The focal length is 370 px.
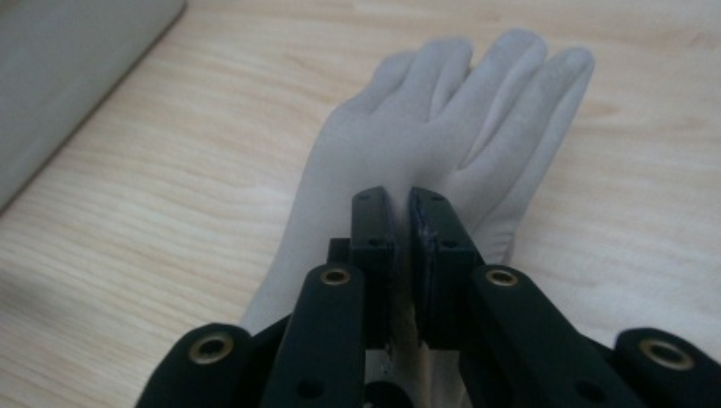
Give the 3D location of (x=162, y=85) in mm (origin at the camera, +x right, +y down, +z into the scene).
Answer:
(-129, -77, 239)

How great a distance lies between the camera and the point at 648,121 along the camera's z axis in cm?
17.6

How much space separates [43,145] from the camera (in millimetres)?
209

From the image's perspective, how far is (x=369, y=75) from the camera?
0.217 meters

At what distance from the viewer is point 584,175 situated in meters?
0.166

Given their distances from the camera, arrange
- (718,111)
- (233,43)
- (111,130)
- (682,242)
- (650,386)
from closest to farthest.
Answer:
(650,386)
(682,242)
(718,111)
(111,130)
(233,43)

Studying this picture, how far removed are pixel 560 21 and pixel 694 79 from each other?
0.076m

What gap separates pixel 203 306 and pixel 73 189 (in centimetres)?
11.4

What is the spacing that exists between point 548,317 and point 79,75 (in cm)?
27.0

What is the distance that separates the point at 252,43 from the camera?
0.250 metres

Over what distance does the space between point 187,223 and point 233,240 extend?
2.8 cm

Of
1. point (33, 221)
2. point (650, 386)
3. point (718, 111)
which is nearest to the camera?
point (650, 386)

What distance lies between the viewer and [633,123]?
0.176 metres

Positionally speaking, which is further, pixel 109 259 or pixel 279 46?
pixel 279 46

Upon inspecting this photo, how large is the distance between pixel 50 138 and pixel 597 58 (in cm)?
31.2

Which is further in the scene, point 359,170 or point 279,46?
point 279,46

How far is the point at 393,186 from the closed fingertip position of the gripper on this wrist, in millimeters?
18

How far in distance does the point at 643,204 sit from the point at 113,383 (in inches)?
9.12

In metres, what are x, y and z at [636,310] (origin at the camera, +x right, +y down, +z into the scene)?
(0.102, 0.039, 0.135)

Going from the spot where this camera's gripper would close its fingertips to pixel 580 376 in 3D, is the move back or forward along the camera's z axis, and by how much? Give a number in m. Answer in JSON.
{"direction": "back", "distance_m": 0.064}

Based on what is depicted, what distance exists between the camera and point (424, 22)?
23.6 centimetres

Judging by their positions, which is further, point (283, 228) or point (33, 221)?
point (33, 221)

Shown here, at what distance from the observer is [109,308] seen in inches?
6.50

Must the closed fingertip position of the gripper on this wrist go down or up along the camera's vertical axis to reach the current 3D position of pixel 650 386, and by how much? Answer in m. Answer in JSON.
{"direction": "down", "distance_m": 0.019}

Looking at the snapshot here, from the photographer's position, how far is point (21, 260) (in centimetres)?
18.4

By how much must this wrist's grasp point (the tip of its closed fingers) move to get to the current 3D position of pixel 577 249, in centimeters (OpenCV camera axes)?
(8.0, 1.2, 3.7)

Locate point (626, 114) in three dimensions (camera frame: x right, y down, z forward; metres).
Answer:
(0.131, -0.044, 0.180)
